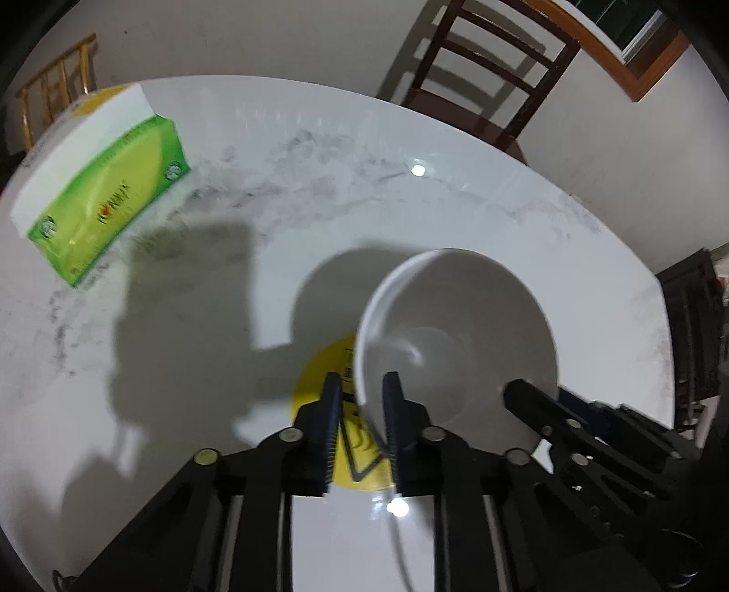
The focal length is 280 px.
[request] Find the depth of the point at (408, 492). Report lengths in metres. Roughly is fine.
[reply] About 0.06 m.
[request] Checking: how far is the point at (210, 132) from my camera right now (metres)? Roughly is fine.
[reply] About 0.20 m.
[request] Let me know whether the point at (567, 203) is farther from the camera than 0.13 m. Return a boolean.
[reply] true
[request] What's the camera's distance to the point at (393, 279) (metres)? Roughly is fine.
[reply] The depth is 0.12 m.
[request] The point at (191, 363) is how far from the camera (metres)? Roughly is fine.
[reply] It's about 0.14 m away.
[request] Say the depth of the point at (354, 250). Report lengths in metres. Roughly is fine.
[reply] I'd estimate 0.19 m.
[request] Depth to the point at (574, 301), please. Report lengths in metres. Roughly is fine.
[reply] Maybe 0.24 m.
